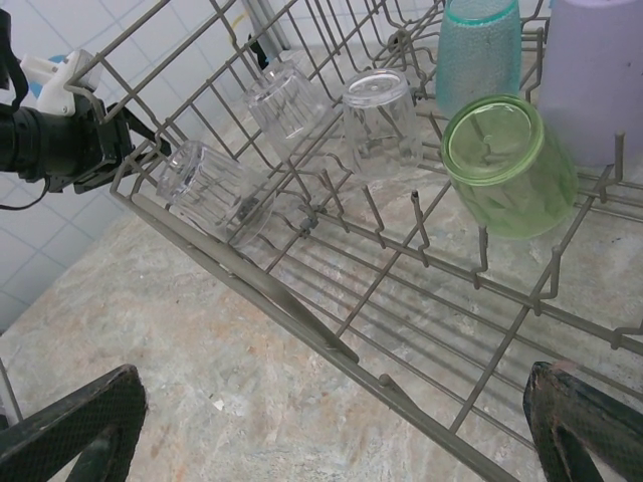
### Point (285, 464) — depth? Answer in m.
~0.301 meters.

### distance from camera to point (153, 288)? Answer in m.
~0.500 meters.

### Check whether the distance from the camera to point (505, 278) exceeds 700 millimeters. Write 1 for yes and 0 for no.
0

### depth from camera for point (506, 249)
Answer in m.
~0.333 meters.

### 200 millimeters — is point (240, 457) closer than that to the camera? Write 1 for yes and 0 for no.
0

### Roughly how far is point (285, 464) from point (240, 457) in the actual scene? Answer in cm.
~4.3 centimeters.

